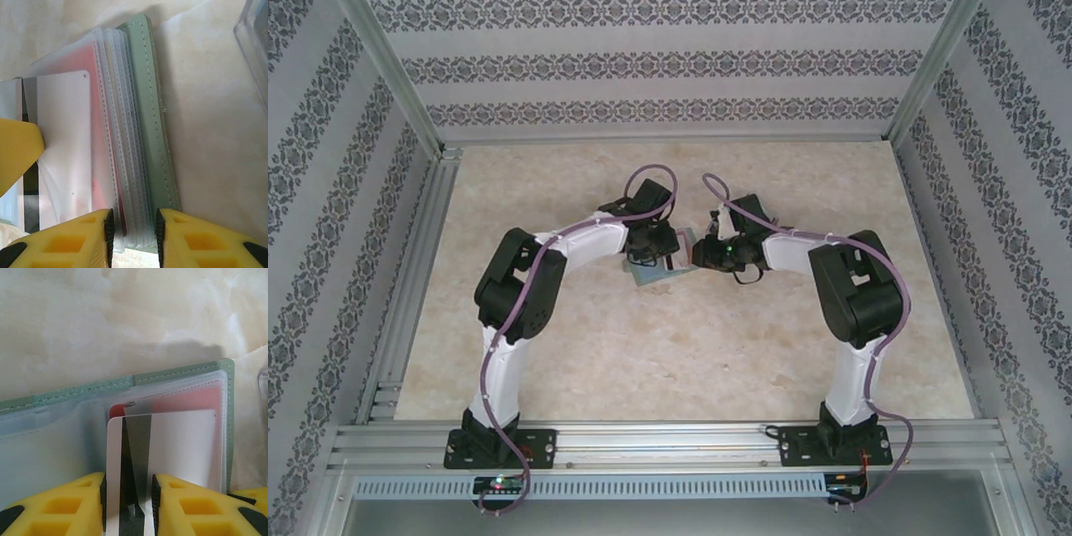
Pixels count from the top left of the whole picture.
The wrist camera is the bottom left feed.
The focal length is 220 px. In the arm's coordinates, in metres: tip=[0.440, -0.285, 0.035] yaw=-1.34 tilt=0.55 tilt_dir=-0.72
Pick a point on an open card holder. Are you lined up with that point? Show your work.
Open card holder: at (177, 371)
Where the gripper would land: (131, 483)
Error right in the picture ≈ 0.034 m
Error up in the picture ≈ 0.049 m
Picture right, in the arm's axes = (cos(yaw), sin(yaw)) = (cos(-1.34), sin(-1.34)) = (0.229, -0.973)
Picture up, in the arm's axes = (-sin(yaw), cos(yaw)) = (0.973, 0.229)
Move = error right × picture right + error up × picture up = 0.034 × (0.229, -0.973) + 0.049 × (0.973, 0.229) = (0.055, -0.022) m
New position = tip + move = (0.440, -0.285) + (0.055, -0.022) = (0.495, -0.307) m
Length of the move = √(0.055² + (-0.022)²) = 0.059 m
Lined up (within 0.02 m)? 0.059 ≥ 0.02, so no
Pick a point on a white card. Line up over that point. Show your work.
White card: at (177, 446)
Where the gripper would land: (131, 483)
Error right in the picture ≈ 0.020 m
Error up in the picture ≈ 0.016 m
Picture right, in the arm's axes = (cos(yaw), sin(yaw)) = (cos(-1.34), sin(-1.34)) = (0.229, -0.973)
Picture up, in the arm's axes = (-sin(yaw), cos(yaw)) = (0.973, 0.229)
Move = error right × picture right + error up × picture up = 0.020 × (0.229, -0.973) + 0.016 × (0.973, 0.229) = (0.020, -0.016) m
New position = tip + move = (0.440, -0.285) + (0.020, -0.016) = (0.460, -0.301) m
Length of the move = √(0.020² + (-0.016)²) = 0.026 m
Lined up already (within 0.02 m)? 0.026 ≥ 0.02, so no
